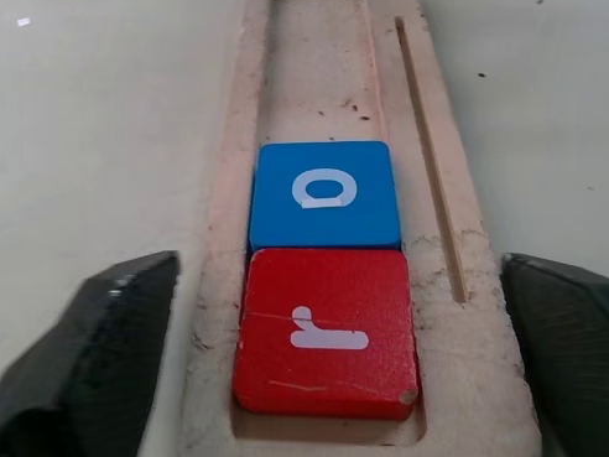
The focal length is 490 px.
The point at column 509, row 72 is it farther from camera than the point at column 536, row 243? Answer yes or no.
Yes
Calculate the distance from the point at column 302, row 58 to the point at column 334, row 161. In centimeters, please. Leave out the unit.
4.9
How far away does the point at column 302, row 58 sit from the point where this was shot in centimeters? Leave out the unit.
14.0
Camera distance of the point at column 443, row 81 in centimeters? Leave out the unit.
12.9
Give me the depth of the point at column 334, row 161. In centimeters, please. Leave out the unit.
10.6
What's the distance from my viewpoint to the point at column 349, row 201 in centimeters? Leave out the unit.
9.9
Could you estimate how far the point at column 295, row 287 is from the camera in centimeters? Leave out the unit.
8.8
